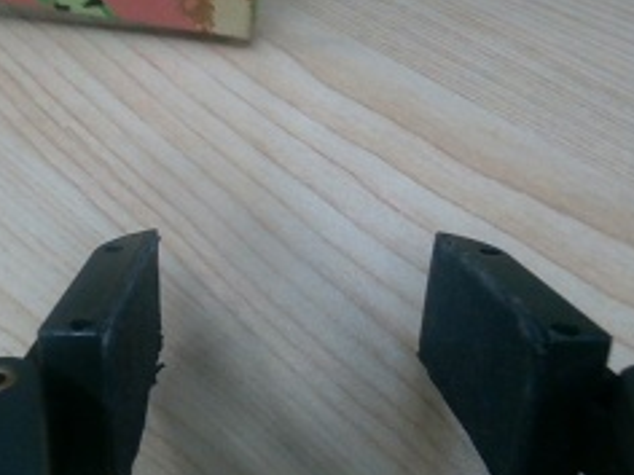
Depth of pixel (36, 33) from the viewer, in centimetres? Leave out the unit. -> 16.0
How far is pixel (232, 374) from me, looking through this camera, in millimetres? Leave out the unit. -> 110
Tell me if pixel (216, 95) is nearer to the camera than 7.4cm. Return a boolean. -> False
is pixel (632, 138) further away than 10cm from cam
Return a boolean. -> True
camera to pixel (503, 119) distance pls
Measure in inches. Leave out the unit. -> 6.0
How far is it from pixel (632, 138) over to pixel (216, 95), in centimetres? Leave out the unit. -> 10.2
